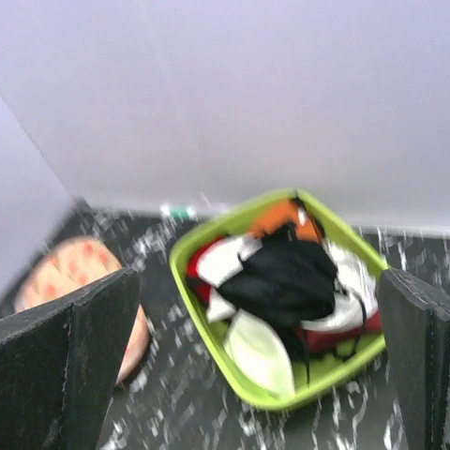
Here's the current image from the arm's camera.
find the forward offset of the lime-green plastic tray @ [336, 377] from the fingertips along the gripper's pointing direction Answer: That'd be 9.4 cm.
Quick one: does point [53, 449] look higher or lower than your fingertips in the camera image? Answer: Point [53, 449] is lower in the camera image.
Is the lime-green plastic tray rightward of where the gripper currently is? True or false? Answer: true
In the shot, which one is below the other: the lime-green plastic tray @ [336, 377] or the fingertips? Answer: In the shot, the lime-green plastic tray @ [336, 377] is below the fingertips.
